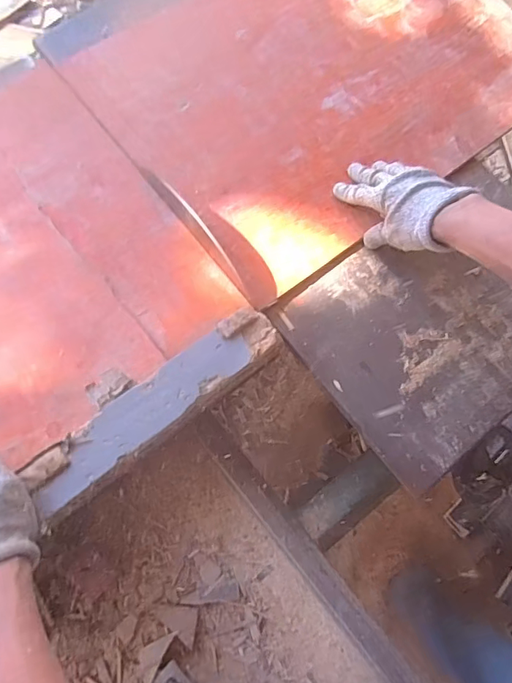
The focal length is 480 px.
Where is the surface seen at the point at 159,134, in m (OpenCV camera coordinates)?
(-0.124, -0.268, 0.643)

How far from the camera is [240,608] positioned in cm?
56.8

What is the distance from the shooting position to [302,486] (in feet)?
3.72

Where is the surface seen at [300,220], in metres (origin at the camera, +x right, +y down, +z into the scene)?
(0.058, -0.156, 0.626)

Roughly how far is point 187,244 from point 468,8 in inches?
22.53

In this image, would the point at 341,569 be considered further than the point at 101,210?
Yes

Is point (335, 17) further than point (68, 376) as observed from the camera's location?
Yes

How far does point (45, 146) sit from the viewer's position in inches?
25.23

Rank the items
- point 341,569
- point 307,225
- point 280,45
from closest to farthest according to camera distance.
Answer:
point 307,225, point 280,45, point 341,569

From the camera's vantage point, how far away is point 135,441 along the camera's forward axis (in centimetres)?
50.8

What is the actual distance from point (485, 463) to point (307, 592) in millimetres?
335

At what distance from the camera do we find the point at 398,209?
53.6 centimetres

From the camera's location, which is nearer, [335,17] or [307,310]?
[307,310]

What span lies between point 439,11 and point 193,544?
2.737ft

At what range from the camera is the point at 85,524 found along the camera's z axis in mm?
593

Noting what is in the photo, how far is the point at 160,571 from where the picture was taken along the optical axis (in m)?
0.58

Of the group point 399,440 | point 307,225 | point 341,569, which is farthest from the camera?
point 341,569

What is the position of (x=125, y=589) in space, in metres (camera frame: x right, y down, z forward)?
(-0.156, 0.297, 0.579)

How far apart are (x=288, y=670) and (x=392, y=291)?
18.67 inches

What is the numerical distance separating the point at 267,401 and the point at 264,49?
0.73m

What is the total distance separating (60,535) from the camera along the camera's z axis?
59.1 centimetres

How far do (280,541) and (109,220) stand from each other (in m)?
0.44

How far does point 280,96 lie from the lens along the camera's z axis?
0.67 meters
